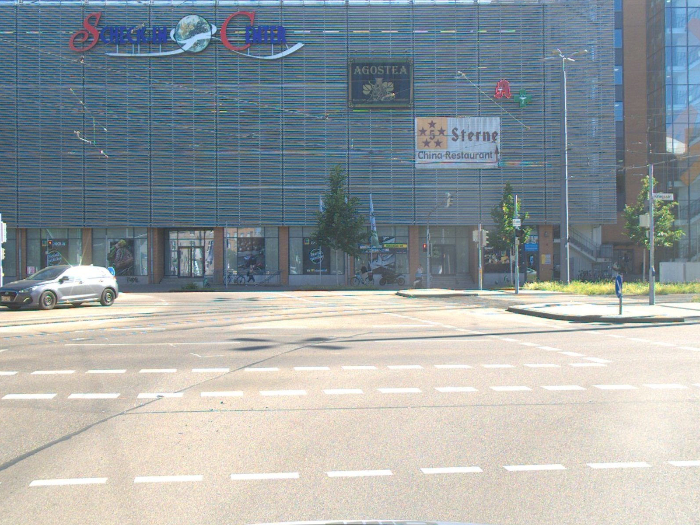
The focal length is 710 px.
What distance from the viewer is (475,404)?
7581 mm

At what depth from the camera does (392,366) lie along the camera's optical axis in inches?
396

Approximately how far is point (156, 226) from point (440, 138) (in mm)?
24073

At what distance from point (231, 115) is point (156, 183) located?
8084mm

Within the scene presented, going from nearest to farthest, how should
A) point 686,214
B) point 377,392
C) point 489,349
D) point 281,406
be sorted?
point 281,406 → point 377,392 → point 489,349 → point 686,214

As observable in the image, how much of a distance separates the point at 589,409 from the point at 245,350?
19.7 feet

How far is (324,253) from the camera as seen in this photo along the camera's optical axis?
2288 inches

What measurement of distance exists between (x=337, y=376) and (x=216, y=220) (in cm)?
4948

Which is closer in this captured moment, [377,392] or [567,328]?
[377,392]

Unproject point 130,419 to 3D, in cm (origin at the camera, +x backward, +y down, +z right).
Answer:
(-676, 144, -211)

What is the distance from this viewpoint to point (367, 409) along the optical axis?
7.25 meters

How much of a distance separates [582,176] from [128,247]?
38113 mm

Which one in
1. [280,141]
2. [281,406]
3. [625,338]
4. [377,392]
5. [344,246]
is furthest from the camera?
[280,141]

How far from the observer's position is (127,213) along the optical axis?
5729cm

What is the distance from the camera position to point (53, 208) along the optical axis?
188ft

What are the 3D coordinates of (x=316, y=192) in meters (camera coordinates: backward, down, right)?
(-57.46, -5.41, -2.75)

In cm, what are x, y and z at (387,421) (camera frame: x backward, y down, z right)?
(-679, 145, 36)

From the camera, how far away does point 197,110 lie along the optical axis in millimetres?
66878

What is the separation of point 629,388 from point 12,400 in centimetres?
711

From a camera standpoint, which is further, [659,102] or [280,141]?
[659,102]

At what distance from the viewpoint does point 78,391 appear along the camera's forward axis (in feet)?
26.3

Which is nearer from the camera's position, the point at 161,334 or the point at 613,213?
the point at 161,334

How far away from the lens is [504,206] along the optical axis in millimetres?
49134
